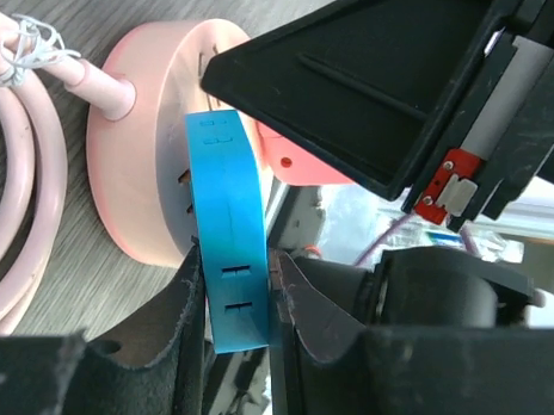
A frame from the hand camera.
[INFO] the surface at (400, 273) distance to camera: 271 mm
[INFO] more distant of the surface at (445, 129) / the surface at (348, 104): The surface at (348, 104)
[INFO] farthest of the surface at (119, 25) and the surface at (485, 0): The surface at (119, 25)
[INFO] range the surface at (348, 104) to the surface at (151, 143): 62 mm
[INFO] spatial distance the surface at (400, 273) to the surface at (296, 55): 164 mm
[INFO] camera depth of the surface at (296, 55): 147 mm
[INFO] range to the surface at (151, 143): 145 mm
[INFO] range the surface at (485, 0) to the surface at (445, 129): 35 mm
